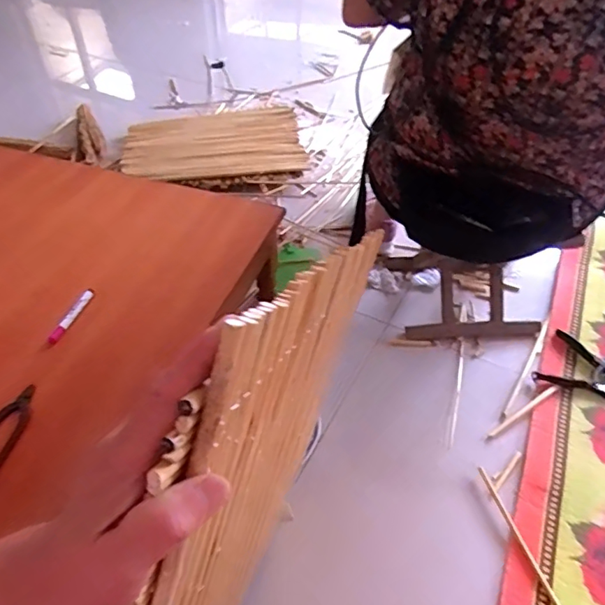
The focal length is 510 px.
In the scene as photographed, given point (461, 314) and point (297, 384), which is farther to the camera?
point (461, 314)

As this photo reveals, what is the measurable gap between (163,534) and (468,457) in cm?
75.3

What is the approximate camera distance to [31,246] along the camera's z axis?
886mm

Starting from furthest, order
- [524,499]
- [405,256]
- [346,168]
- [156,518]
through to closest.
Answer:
[346,168], [405,256], [524,499], [156,518]

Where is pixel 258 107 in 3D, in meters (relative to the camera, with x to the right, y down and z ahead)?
(-0.150, -0.656, 1.726)

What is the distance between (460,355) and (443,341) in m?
0.043

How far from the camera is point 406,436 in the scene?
88.5cm

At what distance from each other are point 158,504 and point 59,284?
28.04 inches

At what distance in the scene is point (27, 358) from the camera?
0.729 m

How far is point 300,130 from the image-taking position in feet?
5.205

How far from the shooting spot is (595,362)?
97.0 centimetres

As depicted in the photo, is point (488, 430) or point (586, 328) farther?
point (586, 328)

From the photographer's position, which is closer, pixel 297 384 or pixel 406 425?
pixel 297 384

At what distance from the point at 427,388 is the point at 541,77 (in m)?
0.545

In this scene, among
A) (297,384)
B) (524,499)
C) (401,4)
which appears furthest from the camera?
(524,499)

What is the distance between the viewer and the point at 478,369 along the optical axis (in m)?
0.982

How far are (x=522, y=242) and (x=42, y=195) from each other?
34.53 inches

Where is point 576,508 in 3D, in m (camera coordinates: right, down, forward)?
(0.422, 0.317, 0.790)

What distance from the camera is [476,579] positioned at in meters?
0.736

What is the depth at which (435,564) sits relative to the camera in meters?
0.769

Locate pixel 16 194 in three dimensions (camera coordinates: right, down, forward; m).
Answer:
(-0.560, -0.211, 0.987)

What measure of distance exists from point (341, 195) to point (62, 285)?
0.792m

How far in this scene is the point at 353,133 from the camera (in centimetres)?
159.1
